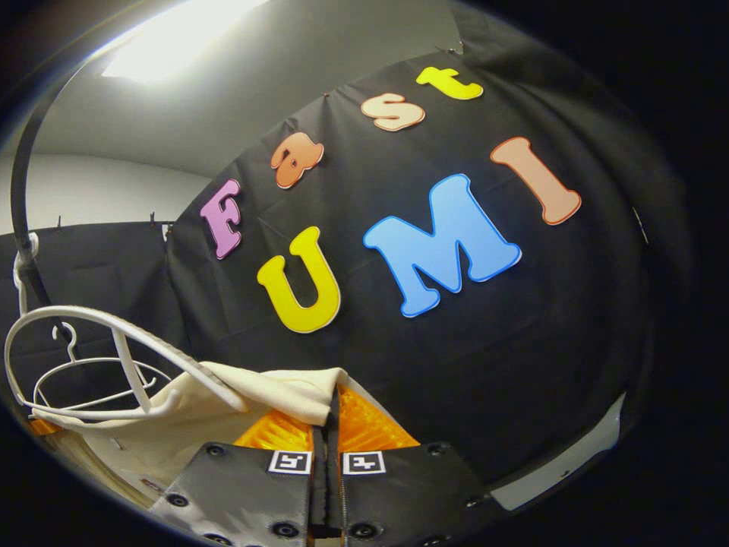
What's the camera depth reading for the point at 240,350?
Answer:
0.777 metres
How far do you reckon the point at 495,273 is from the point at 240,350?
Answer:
0.876 metres
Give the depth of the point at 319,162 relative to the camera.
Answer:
0.710 metres
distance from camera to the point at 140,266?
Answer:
0.801 metres
